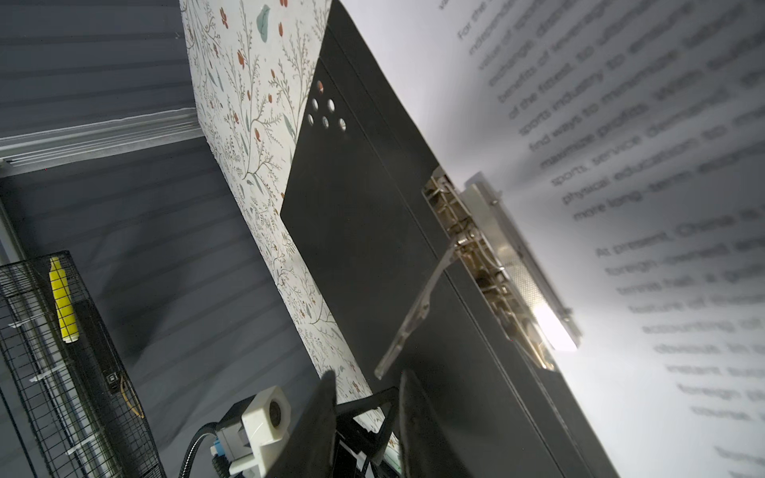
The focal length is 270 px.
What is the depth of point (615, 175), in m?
0.08
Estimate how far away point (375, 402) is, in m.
0.26
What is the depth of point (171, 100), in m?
0.58
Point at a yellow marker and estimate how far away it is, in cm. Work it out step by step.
Position in the image: (65, 311)
Edges: (54, 256), (71, 342)
Size in the image = √((71 - 54)² + (342 - 256)²) = 88 px
Real size ≈ 12.0 cm
Distance = focal length · real size / size in the image = 270 · 12.0 / 88 = 36.8 cm
